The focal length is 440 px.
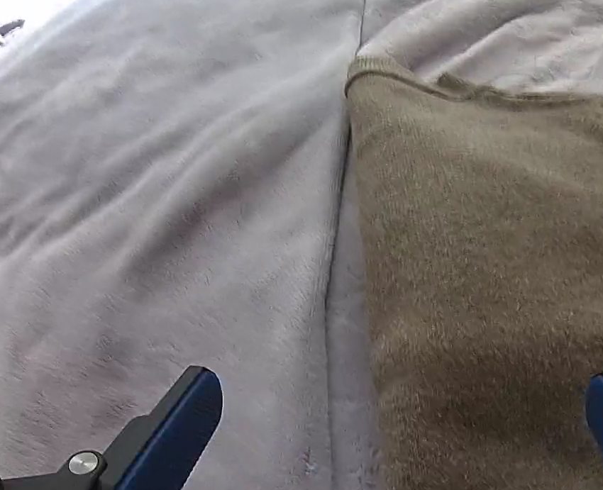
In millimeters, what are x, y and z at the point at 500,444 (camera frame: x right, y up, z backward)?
(63, -67, -123)

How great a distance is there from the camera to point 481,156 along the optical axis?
18.8 centimetres

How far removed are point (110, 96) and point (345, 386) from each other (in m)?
0.309

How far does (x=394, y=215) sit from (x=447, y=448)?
9.6cm

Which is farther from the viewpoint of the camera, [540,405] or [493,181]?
[493,181]

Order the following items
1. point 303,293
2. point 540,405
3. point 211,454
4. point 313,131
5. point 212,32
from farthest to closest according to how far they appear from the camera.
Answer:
point 212,32
point 313,131
point 303,293
point 211,454
point 540,405

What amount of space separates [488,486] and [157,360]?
0.524 ft

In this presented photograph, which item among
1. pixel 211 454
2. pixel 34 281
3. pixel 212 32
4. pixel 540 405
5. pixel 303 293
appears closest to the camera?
pixel 540 405

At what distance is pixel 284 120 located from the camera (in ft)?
0.946

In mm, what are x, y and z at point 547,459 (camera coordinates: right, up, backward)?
(79, -74, -118)

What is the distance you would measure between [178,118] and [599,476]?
33.4 centimetres

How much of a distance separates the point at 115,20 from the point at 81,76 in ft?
0.337

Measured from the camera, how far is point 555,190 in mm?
173

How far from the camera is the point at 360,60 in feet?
0.883

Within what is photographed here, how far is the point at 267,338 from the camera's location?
0.655ft

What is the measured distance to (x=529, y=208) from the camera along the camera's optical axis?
0.167 meters

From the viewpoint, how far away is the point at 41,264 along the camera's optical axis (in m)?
0.242

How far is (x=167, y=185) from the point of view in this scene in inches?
10.60

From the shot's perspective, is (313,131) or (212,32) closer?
(313,131)

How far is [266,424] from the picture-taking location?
0.570 ft

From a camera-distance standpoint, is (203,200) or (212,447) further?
(203,200)

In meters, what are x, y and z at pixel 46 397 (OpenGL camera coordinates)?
(-0.135, -0.075, -0.188)

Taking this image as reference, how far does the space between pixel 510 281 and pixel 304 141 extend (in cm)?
17.2
